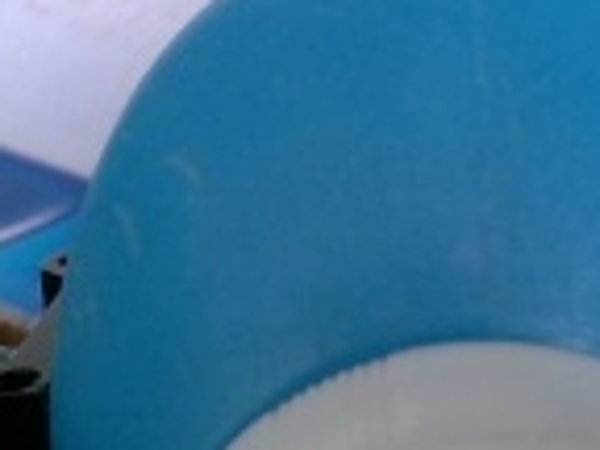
Operator: How far is the blue bottle at column 464, row 181 from where the picture was taken, in m? Format: JSON
Robot: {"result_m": 0.082}
Operator: Based on this photo, what's the distance between the spot at pixel column 110, row 193 and the spot at pixel column 564, row 322, in m? Format: JSON
Robot: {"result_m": 0.047}
Operator: Do you think the spot at pixel column 464, row 27 or the spot at pixel column 60, row 206 is closer to the camera? Format: JSON
Robot: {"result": "spot at pixel column 464, row 27"}
